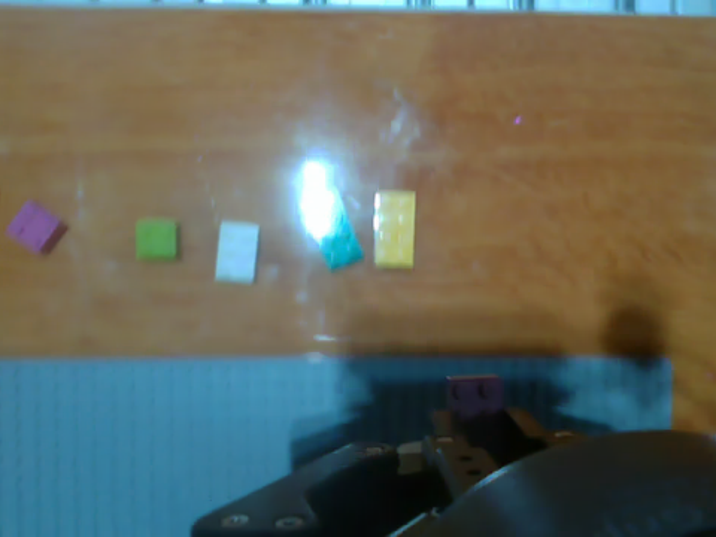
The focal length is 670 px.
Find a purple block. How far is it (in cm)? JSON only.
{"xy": [35, 228], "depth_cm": 27.8}
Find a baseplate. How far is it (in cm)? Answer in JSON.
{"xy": [35, 448], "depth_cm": 28.8}
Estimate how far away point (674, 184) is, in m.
0.299
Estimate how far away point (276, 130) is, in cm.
29.2
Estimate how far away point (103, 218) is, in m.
0.289
